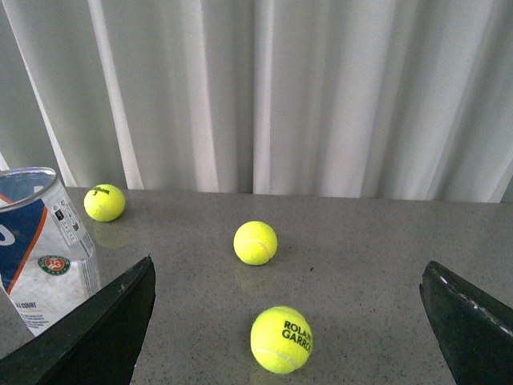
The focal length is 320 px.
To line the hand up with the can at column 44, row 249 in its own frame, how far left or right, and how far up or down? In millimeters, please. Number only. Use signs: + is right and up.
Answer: (-178, -93)
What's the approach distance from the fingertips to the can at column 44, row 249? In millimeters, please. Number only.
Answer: 121
